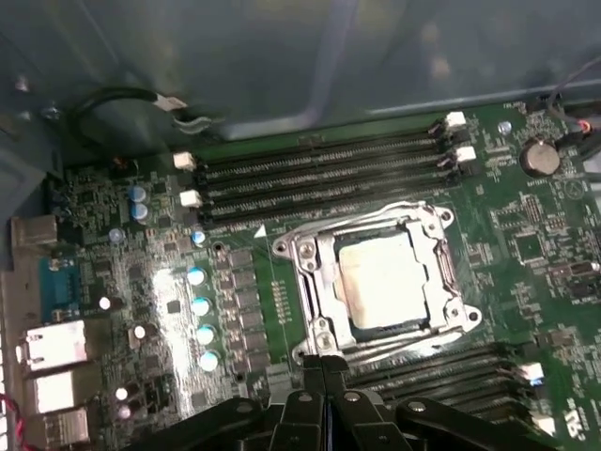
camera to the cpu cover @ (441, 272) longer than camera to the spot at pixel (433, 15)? Yes.
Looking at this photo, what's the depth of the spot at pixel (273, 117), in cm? Close to 20.1 cm.
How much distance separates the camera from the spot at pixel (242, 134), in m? It's roughly 0.208 m from the lens.
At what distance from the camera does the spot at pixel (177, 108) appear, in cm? Roughly 16.9 cm from the viewpoint.
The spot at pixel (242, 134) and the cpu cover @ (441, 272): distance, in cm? About 13.1 cm.
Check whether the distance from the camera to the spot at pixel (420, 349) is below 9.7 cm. No.
